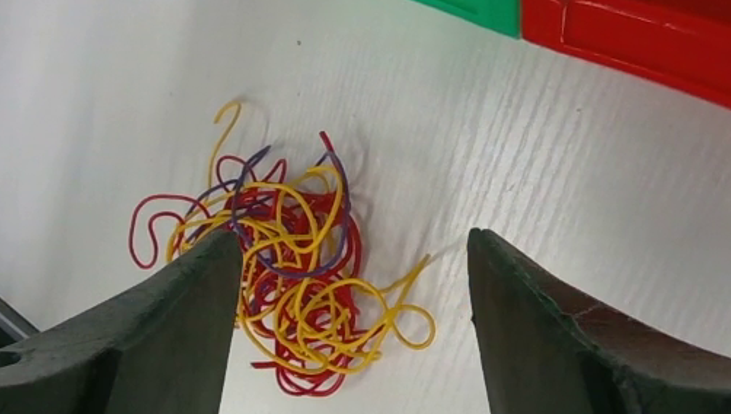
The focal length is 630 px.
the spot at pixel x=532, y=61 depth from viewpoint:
24.6 centimeters.
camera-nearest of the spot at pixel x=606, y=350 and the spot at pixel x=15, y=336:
The spot at pixel x=606, y=350.
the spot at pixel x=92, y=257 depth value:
41.1 centimeters.
